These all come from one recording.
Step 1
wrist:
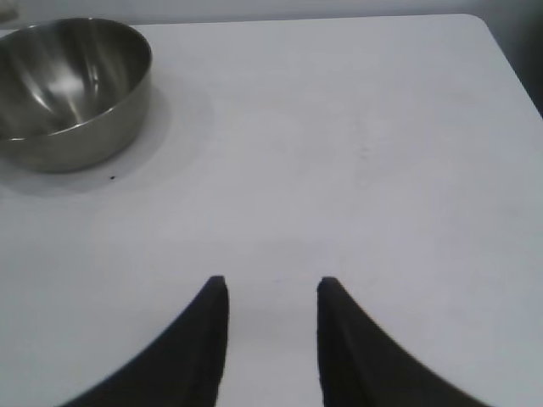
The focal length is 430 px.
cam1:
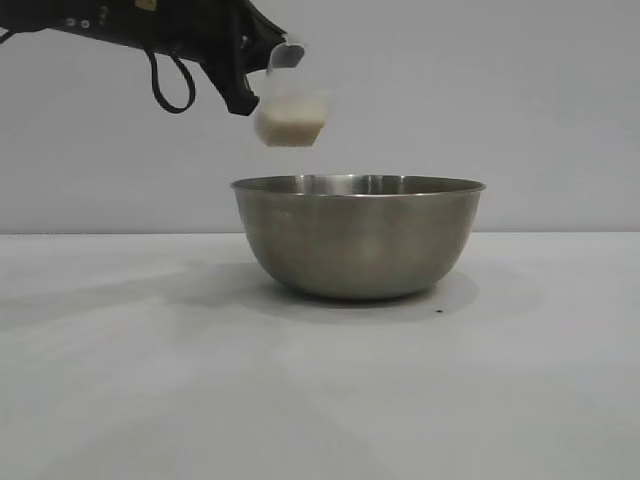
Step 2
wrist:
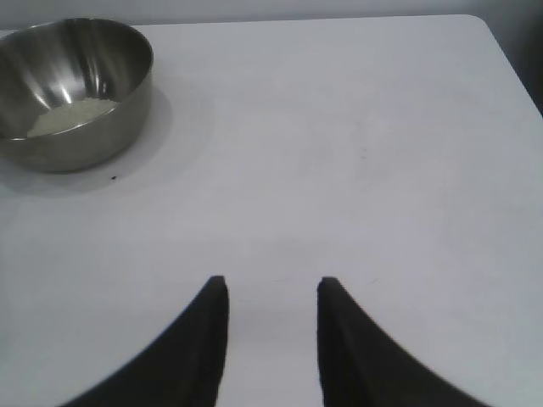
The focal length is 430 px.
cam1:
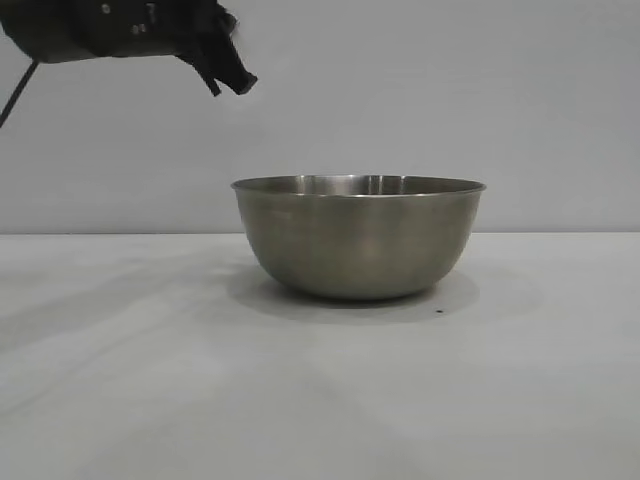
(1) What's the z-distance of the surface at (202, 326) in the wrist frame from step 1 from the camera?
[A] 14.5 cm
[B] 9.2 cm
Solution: [B]
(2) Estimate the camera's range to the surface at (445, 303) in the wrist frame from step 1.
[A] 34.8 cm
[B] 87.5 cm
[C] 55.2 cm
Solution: [A]
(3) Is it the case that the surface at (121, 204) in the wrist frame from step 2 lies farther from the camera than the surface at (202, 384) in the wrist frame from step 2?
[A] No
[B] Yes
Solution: [B]
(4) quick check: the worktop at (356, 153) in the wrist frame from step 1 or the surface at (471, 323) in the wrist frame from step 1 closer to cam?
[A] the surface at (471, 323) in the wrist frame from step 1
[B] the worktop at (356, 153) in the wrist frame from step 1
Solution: [A]
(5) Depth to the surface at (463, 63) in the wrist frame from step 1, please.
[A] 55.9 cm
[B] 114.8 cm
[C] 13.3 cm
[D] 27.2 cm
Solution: [A]
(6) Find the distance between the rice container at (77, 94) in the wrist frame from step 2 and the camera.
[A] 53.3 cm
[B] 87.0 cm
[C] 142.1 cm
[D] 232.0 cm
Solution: [A]
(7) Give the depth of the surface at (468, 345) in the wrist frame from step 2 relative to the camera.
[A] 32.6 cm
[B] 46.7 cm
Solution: [A]
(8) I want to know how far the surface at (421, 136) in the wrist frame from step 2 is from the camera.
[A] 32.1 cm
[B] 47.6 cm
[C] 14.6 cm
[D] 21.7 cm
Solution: [B]
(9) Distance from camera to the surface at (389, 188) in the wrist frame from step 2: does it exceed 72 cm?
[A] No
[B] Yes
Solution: [A]
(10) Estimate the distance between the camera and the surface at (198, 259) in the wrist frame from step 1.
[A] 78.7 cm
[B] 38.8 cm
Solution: [B]
